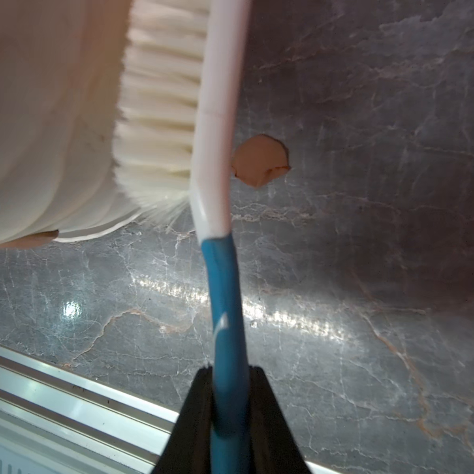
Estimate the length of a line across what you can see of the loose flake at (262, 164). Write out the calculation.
Real span ≈ 2.8 cm
Edge pixels: (248, 139), (271, 181)
Span in pixels = √((271 - 248)² + (181 - 139)²) = 48 px
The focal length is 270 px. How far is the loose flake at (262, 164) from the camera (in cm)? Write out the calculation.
Distance = focal length · real span / span in pixels = 270 · 2.8 / 48 = 15.8 cm
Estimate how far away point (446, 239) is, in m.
0.148
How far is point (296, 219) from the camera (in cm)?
16.6
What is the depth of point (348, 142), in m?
0.155
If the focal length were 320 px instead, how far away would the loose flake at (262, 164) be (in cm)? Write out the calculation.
Distance = focal length · real span / span in pixels = 320 · 2.8 / 48 = 18.7 cm
